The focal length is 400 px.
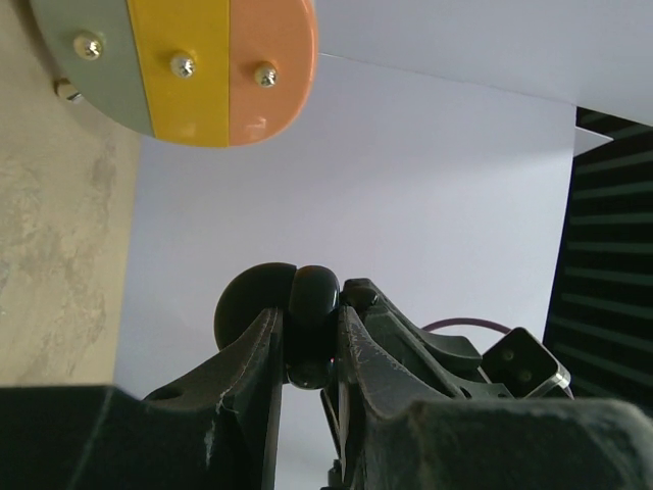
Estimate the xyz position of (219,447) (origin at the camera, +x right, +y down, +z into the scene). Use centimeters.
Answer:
(-1.7, 3.0, 6.0)

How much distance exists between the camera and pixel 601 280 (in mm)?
2121

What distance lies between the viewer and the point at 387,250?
83.2 centimetres

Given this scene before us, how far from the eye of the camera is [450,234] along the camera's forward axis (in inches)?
34.03

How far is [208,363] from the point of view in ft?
0.298

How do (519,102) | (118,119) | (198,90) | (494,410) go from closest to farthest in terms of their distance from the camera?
(494,410), (198,90), (118,119), (519,102)

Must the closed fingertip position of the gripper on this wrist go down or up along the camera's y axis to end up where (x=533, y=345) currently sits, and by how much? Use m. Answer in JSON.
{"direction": "down", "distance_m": 0.039}

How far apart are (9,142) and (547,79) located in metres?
0.893

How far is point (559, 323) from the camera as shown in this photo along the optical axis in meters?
2.378

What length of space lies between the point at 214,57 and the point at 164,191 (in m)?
0.428

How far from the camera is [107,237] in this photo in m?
0.589

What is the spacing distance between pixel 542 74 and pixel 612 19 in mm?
179

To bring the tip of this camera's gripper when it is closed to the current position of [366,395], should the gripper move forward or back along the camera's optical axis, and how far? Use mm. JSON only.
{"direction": "back", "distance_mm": 77}

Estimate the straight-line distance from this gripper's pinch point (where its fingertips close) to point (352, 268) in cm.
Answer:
66.9

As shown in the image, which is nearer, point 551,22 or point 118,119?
point 118,119

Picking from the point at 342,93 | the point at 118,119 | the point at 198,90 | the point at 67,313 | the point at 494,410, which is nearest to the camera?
the point at 494,410

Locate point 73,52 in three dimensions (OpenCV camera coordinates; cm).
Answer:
(-22.7, -17.2, 34.5)

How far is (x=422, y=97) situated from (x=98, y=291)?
2.325ft

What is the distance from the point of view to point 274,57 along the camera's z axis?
1.174 feet

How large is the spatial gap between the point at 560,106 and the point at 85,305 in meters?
1.030

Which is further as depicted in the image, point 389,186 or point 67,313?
point 389,186

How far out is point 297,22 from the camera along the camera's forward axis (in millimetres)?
335

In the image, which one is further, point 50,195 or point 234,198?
point 234,198

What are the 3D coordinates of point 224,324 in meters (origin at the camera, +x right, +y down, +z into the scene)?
(-0.042, 0.029, 0.155)

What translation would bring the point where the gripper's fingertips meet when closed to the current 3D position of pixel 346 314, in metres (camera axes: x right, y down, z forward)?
(0.013, -0.003, -0.019)

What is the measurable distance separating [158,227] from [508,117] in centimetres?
77.6

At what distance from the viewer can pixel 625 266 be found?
78.22 inches
